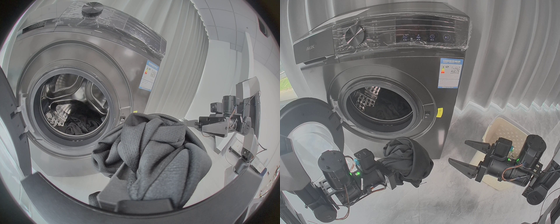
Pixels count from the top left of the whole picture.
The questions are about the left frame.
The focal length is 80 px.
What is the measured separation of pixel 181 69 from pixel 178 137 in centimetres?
133.5

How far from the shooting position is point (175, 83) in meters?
1.10

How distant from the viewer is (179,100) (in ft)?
4.67

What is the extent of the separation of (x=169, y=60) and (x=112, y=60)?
932 mm

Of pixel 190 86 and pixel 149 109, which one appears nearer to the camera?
pixel 149 109

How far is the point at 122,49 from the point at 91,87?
0.35 m

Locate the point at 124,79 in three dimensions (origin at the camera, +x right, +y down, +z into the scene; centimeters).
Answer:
(-5.3, -10.5, 23.4)

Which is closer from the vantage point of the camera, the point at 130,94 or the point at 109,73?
the point at 109,73

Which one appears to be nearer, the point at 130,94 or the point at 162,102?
the point at 130,94

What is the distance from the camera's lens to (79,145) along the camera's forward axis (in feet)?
0.85

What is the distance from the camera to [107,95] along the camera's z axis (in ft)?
0.76

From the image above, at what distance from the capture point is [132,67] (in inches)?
8.86

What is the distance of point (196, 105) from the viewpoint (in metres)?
1.95

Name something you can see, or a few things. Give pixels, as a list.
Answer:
- garment (151, 154)

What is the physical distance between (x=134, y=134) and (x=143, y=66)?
0.815 feet

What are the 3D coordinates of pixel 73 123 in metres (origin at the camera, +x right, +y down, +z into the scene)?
(-0.384, 0.064, 0.346)

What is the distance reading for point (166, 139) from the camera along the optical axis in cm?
7.1

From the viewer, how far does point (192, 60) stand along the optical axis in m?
1.09
